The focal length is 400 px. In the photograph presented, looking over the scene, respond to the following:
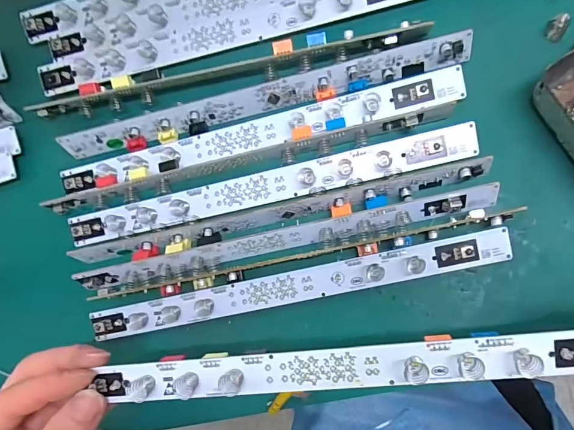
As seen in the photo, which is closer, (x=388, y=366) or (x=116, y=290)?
(x=388, y=366)

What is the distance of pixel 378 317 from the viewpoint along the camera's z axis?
0.847 feet

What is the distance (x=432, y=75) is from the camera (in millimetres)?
261

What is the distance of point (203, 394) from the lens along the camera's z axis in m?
0.21

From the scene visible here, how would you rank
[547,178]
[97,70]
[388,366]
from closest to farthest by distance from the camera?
[388,366]
[547,178]
[97,70]

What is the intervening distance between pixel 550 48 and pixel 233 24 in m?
0.21

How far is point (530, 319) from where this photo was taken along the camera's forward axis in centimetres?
23.1

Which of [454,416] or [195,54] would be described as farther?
[454,416]

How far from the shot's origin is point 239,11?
0.30 m

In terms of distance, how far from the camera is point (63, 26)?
330mm

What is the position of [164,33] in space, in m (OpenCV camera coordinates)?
(-0.085, -0.127, 0.309)

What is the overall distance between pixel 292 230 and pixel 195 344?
0.11 meters

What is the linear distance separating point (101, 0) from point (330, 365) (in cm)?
30.5

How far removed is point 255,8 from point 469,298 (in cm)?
24.8

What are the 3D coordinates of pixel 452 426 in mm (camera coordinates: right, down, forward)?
(156, 200, 340)

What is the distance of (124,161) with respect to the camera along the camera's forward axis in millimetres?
306

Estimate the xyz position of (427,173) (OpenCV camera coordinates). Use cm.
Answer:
(9.0, -2.5, 24.8)

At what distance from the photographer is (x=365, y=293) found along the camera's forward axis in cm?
25.9

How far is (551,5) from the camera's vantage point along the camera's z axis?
0.844ft

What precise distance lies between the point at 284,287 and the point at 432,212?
109 mm

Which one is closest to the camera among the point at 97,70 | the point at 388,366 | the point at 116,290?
the point at 388,366

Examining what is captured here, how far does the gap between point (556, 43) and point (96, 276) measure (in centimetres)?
34.8

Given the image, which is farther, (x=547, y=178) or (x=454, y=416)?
(x=454, y=416)
